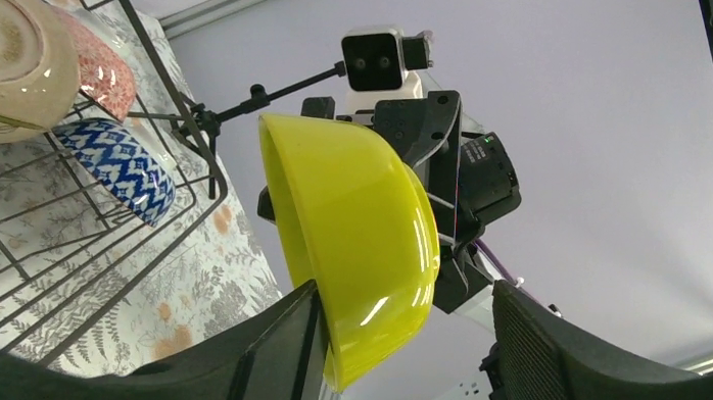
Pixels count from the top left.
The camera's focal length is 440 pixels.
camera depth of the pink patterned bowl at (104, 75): 15 in
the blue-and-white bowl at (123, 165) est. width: 2 in
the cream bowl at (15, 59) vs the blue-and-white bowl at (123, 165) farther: The blue-and-white bowl
